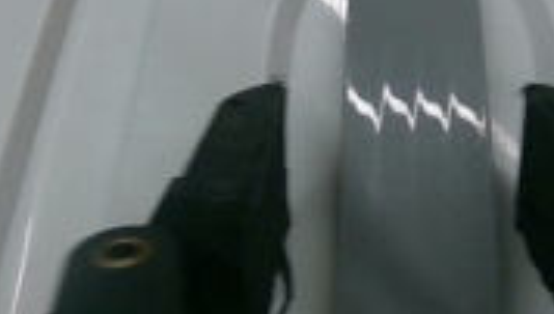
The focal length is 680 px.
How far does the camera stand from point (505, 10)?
0.413 ft

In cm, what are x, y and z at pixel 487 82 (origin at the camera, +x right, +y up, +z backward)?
(3.5, 1.2, -10.8)

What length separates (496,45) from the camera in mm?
120

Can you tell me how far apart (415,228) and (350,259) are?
10 mm

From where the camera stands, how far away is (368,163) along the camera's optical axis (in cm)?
10.4

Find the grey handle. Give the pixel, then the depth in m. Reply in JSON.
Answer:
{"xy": [418, 110], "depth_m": 0.107}

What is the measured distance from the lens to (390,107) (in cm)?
10.9

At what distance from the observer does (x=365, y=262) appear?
9.8 centimetres

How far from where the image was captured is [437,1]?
12.0 cm

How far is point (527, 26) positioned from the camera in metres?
0.124

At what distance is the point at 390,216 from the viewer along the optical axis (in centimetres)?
9.9

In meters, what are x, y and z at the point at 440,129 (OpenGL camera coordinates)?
(0.026, 0.004, -0.105)
